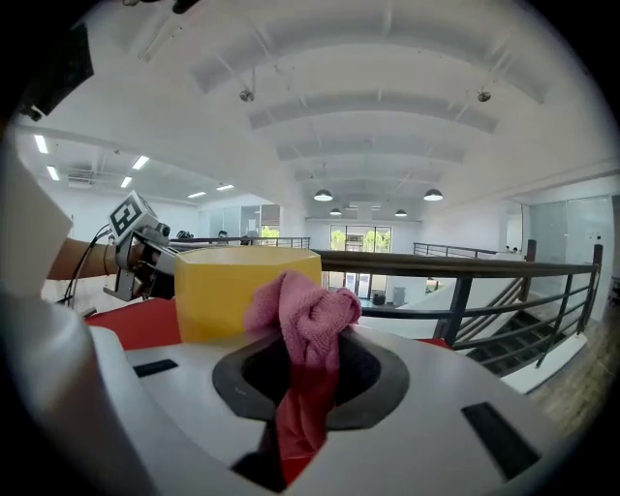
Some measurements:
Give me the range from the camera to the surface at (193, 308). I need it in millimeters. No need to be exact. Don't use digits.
Sixty-two millimetres.
